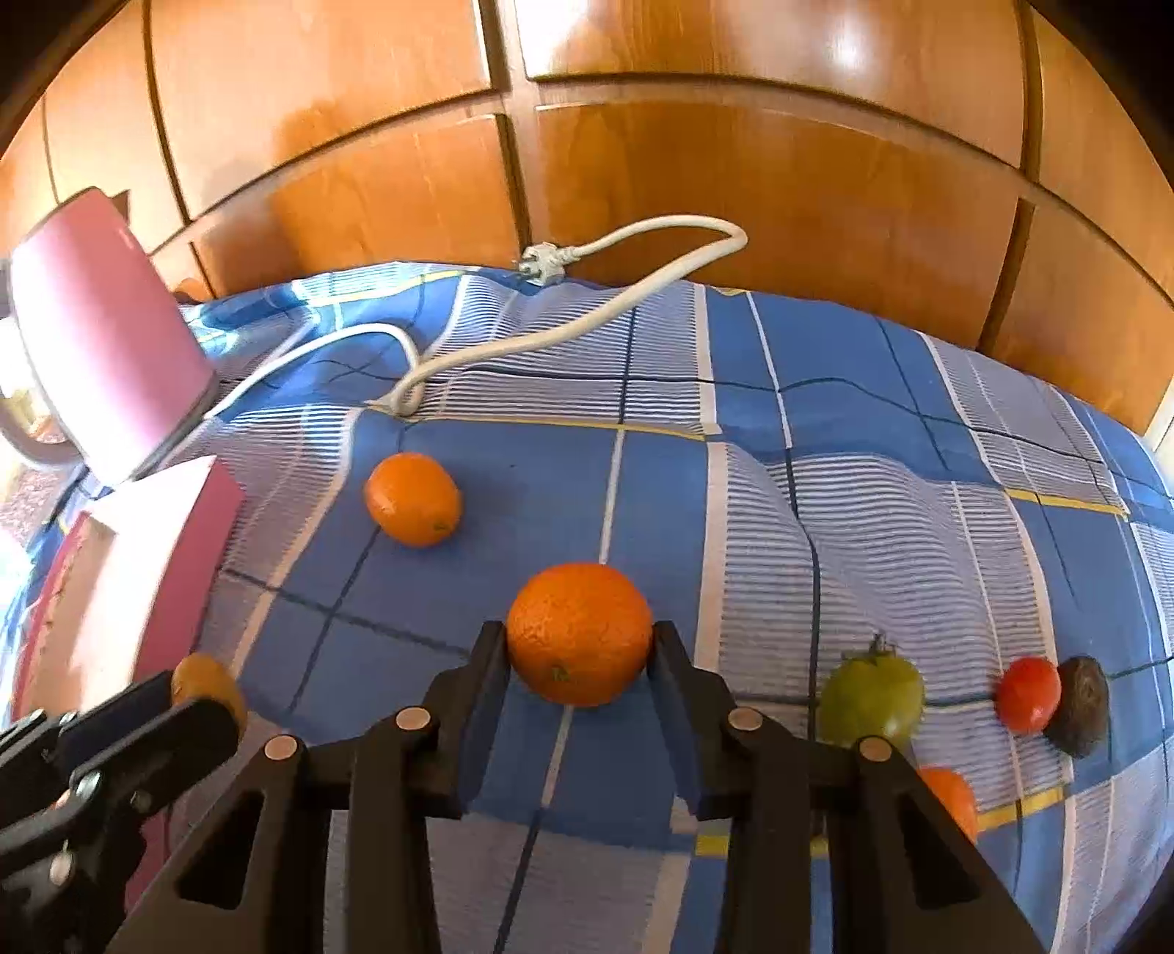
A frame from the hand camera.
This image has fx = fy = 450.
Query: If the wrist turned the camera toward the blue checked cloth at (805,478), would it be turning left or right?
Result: right
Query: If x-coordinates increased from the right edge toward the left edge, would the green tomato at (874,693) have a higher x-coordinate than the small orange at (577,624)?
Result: no
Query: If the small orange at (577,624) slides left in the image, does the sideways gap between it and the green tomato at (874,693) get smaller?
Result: no
